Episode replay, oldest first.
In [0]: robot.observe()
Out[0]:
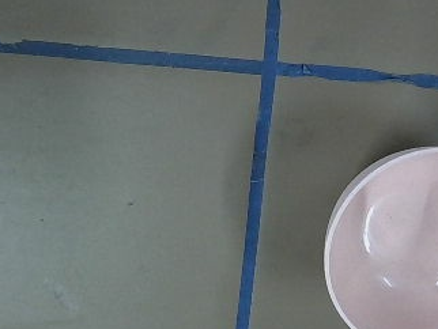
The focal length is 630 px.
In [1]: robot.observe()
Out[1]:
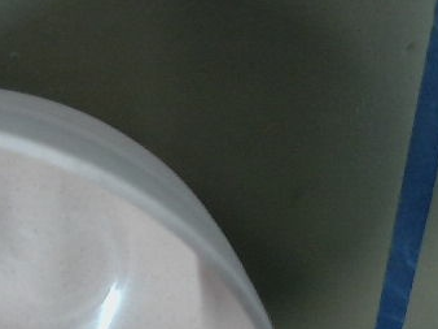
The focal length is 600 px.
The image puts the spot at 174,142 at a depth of 17.1 cm.
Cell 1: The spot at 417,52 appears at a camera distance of 16.2 cm.
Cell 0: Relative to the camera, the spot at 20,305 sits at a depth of 49.1 cm.
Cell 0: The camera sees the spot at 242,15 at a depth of 43.9 cm.
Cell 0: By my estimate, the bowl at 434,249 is 47.8 cm from the camera.
